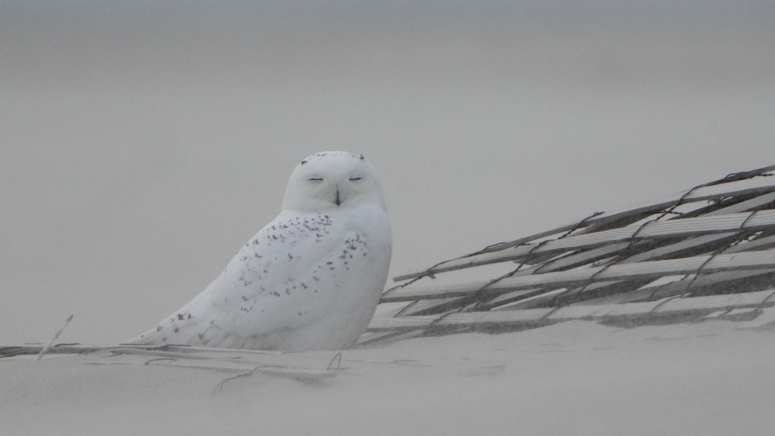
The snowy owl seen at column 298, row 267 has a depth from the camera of 221 centimetres.
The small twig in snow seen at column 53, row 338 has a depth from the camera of 193 centimetres.
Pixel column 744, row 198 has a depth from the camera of 224 centimetres.
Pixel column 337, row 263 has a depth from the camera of 221 centimetres.
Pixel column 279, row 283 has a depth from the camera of 219 centimetres.
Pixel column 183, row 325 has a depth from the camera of 216 centimetres.
